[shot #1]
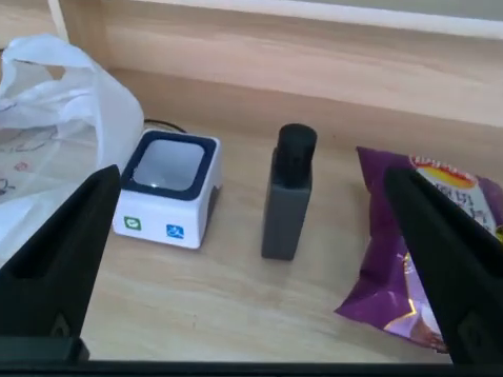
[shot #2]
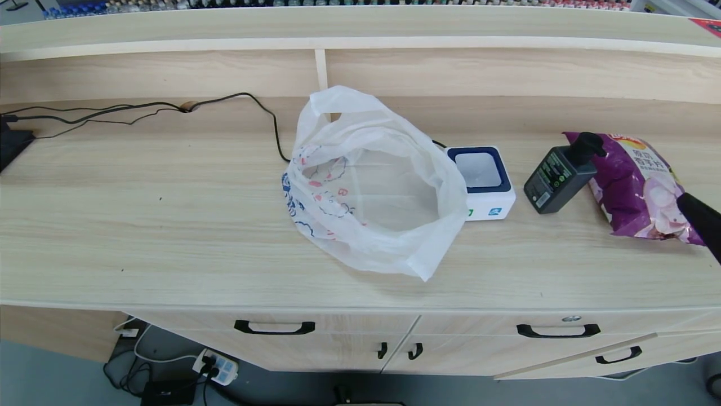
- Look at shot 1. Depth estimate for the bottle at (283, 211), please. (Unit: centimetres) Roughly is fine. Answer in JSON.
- {"answer_cm": 31}
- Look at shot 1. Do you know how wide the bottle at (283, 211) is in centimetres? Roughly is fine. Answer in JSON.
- {"answer_cm": 3}
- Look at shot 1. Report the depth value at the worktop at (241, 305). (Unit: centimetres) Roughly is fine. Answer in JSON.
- {"answer_cm": 33}
